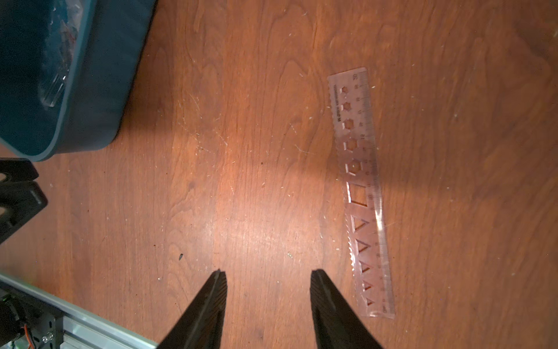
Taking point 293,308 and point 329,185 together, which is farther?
point 293,308

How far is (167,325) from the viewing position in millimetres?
248

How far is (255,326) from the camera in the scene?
0.216 meters

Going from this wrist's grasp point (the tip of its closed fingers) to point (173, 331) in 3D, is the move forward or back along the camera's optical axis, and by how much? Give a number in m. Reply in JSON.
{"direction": "back", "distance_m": 0.033}

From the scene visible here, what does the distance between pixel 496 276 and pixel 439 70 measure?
16.1 cm

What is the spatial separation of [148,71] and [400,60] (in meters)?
0.251

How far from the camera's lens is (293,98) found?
0.182 meters

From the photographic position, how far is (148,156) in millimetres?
231

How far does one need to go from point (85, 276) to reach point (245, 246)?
0.256m

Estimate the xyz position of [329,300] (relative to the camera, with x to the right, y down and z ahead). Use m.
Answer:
(0.021, 0.044, 0.073)

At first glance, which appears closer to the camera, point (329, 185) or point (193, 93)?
point (329, 185)

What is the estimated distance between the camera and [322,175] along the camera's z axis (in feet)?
0.598

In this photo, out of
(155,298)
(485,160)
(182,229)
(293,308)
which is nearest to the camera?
(485,160)

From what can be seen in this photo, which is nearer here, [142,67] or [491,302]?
[491,302]

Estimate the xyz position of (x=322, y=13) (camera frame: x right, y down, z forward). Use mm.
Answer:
(44, -128, 169)

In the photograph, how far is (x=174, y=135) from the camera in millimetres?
219

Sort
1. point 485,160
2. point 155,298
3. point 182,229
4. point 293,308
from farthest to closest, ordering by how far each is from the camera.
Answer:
point 155,298 → point 182,229 → point 293,308 → point 485,160

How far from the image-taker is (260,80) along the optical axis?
0.188m

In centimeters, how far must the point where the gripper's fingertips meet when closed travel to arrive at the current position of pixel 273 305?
14.0

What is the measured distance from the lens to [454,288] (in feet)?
0.542

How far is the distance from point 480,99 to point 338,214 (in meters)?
0.135

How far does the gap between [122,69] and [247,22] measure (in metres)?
0.139

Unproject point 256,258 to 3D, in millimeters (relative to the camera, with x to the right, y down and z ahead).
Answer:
(-17, 85, 208)

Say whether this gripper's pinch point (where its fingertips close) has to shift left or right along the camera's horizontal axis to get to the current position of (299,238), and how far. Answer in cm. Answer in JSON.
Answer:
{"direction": "right", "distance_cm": 2.7}

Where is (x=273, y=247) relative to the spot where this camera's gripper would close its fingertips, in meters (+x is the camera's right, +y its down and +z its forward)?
(0.001, 0.021, 0.106)

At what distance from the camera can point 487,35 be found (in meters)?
0.144

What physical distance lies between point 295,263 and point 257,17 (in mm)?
225
